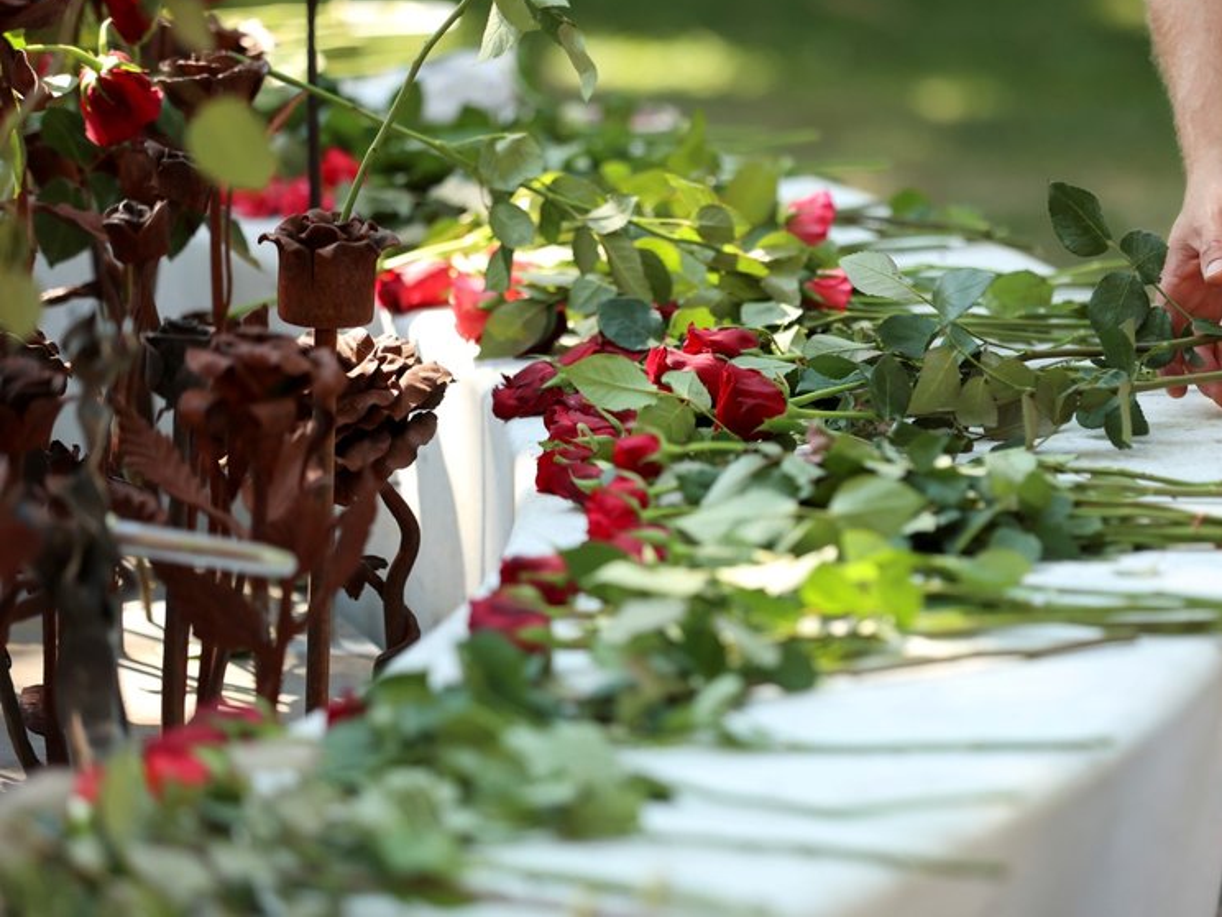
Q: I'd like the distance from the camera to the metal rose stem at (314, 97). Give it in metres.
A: 2.407m
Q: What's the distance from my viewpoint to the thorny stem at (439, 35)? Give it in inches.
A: 83.5in
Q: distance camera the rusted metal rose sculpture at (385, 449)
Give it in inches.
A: 78.9in
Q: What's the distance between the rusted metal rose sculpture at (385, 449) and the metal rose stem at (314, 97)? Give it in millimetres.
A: 493mm
